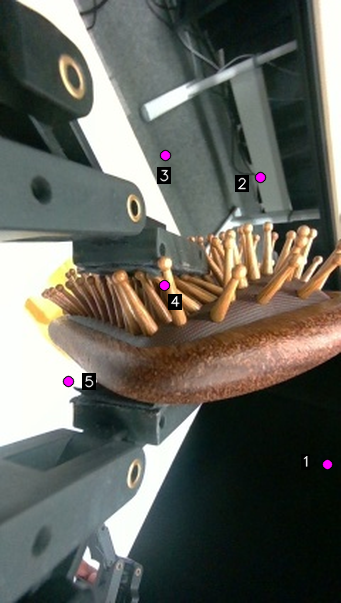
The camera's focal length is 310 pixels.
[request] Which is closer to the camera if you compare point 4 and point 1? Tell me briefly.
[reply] point 4
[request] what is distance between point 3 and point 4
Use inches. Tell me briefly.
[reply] Around 62in.
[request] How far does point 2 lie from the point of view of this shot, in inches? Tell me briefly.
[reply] Maybe 67in.
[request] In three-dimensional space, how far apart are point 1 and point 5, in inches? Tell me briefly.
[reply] Roughly 24in in a straight line.
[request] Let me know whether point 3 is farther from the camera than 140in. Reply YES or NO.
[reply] NO
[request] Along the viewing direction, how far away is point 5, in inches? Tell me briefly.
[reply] I'd say 15in.
